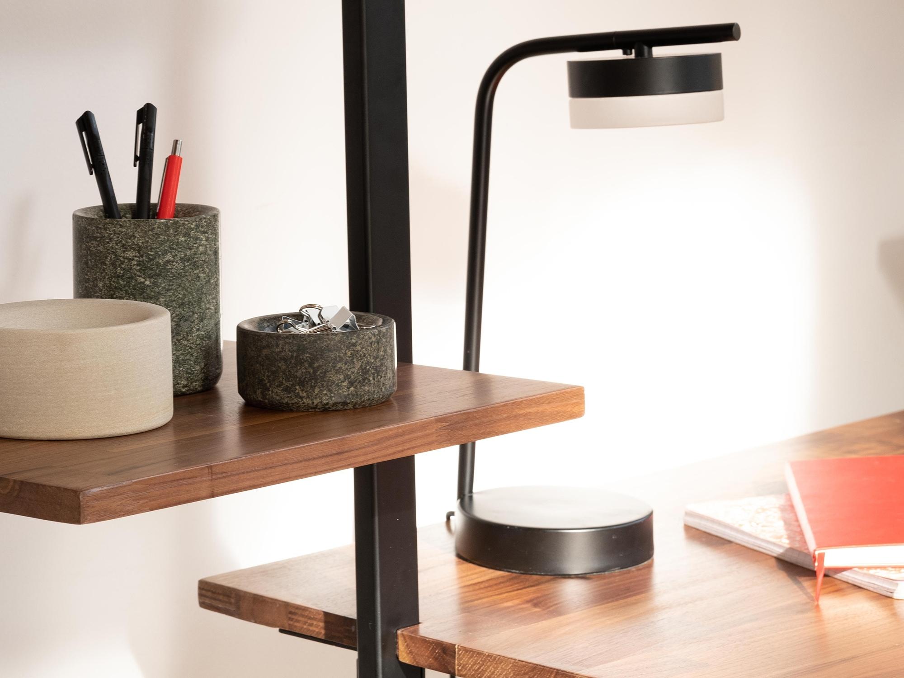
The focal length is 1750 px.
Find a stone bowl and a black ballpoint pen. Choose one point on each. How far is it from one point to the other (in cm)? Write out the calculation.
Stone bowl: pixel (315, 364), depth ≈ 95.0 cm
Black ballpoint pen: pixel (144, 158), depth ≈ 101.3 cm
Difference across the image ≈ 15.8 cm
Depth difference = 101.3 − 95.0 = 6.3 cm
Distance = √(difference across the image² + depth difference²) = √(15.8² + 6.3²) = 17.0 cm
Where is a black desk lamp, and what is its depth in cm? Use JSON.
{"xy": [595, 105], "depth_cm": 120.3}
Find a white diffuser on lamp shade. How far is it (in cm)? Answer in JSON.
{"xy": [645, 91], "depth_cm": 117.3}
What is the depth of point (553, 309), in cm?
166.1
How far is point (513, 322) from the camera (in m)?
1.628
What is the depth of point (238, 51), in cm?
135.4
